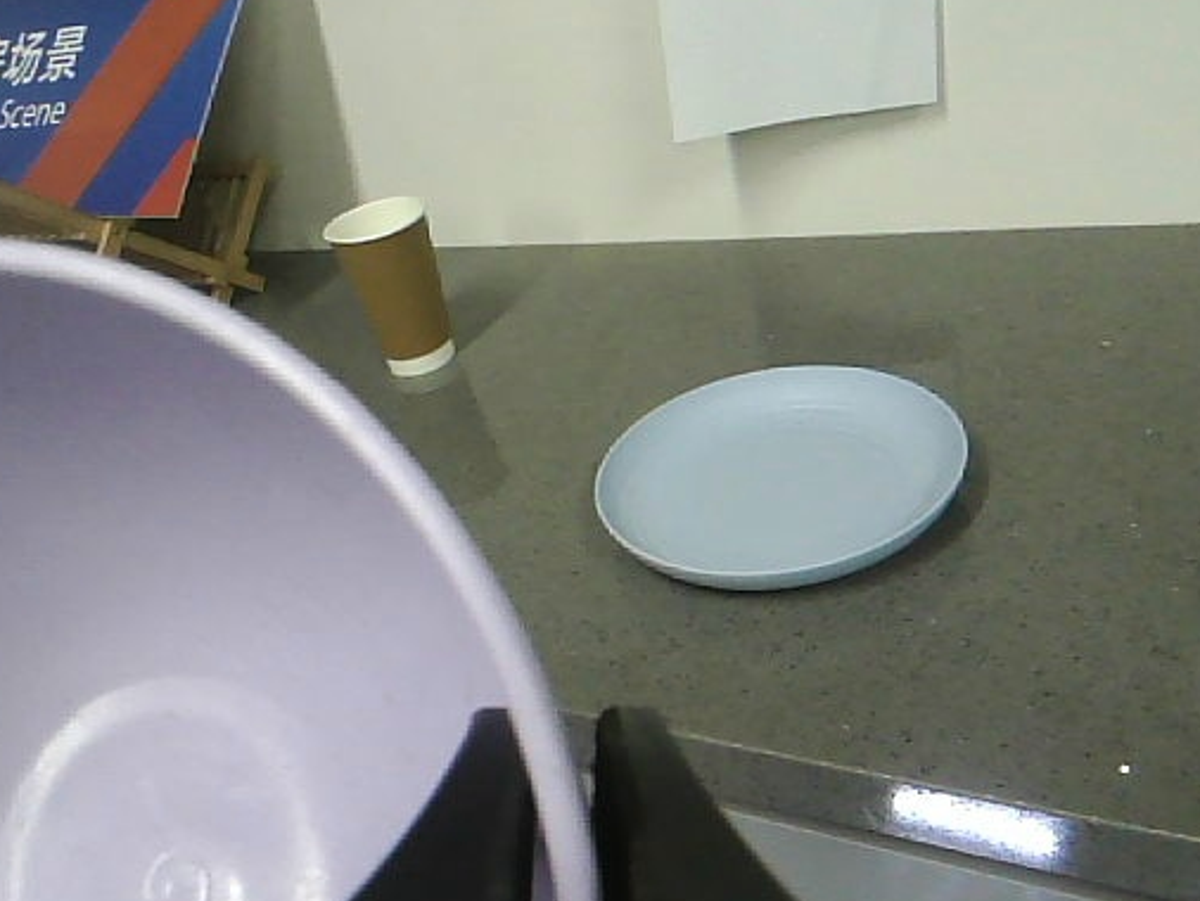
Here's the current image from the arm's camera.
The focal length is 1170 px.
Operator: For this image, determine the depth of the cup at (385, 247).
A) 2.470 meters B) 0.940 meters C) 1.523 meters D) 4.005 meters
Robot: B) 0.940 meters
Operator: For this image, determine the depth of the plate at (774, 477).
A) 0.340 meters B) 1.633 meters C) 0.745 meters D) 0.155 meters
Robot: C) 0.745 meters
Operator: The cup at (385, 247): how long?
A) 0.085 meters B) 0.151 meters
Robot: B) 0.151 meters
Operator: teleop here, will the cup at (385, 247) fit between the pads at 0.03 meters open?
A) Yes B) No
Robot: B) No
